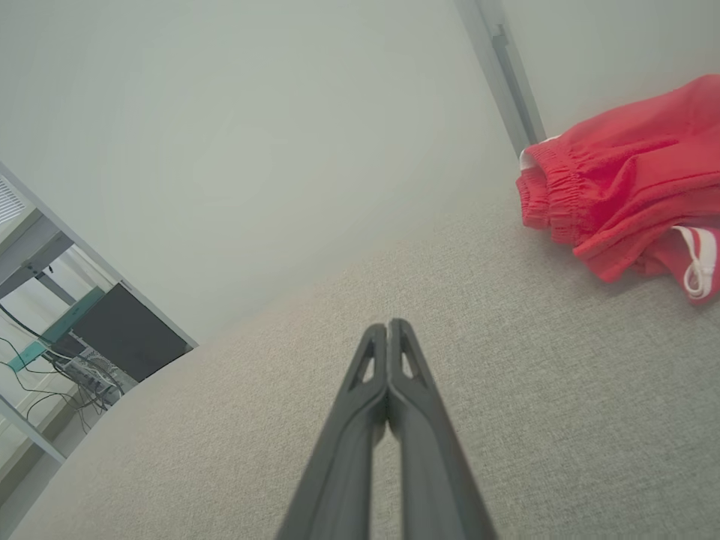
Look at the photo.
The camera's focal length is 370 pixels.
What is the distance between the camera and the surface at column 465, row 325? ~28.4 cm.
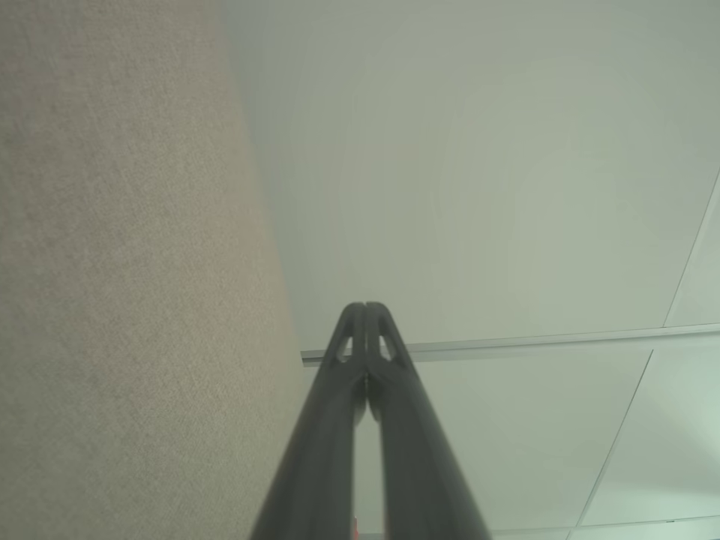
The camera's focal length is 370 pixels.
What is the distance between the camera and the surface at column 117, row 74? ~21.3 cm.
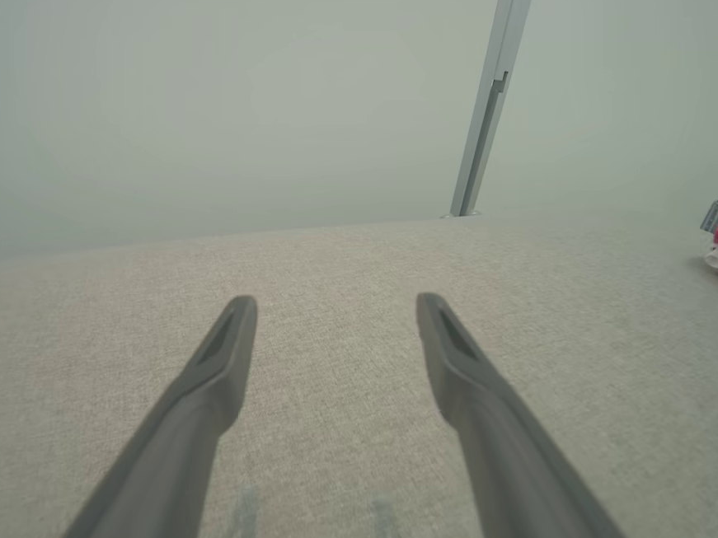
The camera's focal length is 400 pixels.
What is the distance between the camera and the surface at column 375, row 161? ~72.6 cm.
